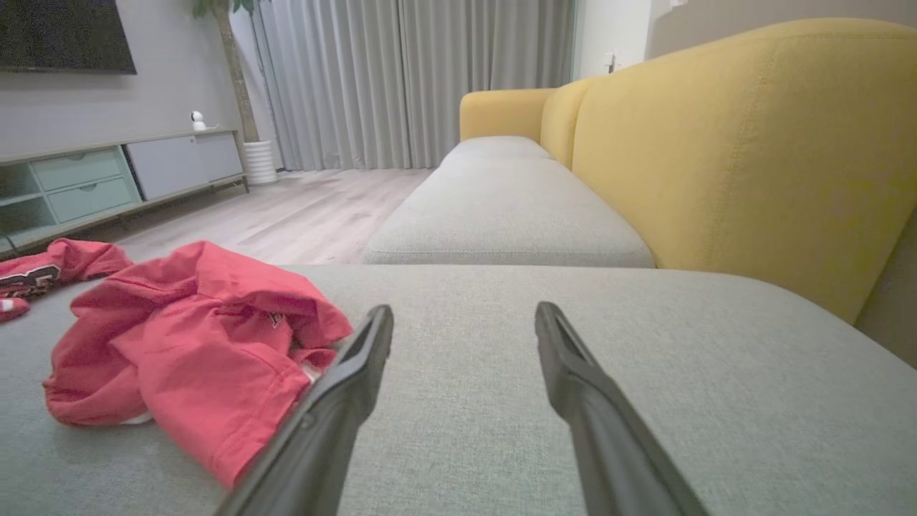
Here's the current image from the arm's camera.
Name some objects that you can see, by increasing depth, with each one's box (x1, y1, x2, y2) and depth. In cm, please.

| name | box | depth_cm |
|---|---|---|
| red shirt | [44, 242, 352, 488] | 22.1 |
| yellow gray sofa | [0, 71, 917, 516] | 24.0 |
| yellow gray sofa | [365, 19, 917, 323] | 46.1 |
| potted tree | [192, 0, 277, 184] | 311.4 |
| white plant pot | [244, 140, 278, 185] | 312.3 |
| gray curtain | [254, 0, 575, 170] | 349.5 |

